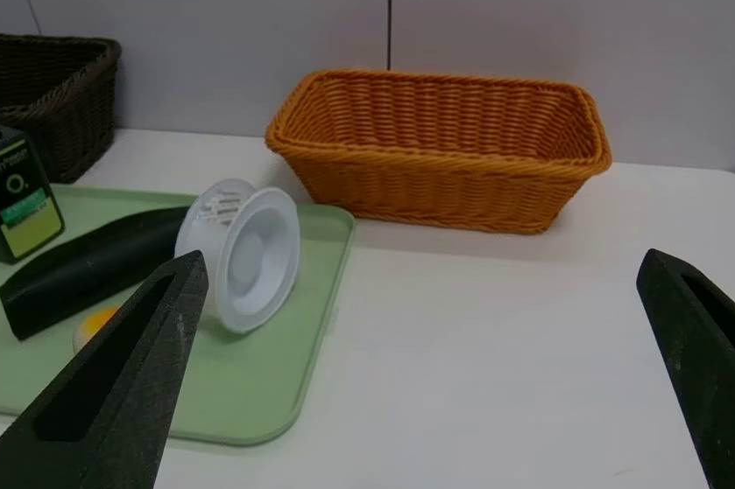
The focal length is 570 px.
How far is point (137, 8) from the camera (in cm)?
61.1
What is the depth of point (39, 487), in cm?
6.5
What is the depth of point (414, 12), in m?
0.574
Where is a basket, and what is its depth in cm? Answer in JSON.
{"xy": [399, 157], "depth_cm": 45.7}
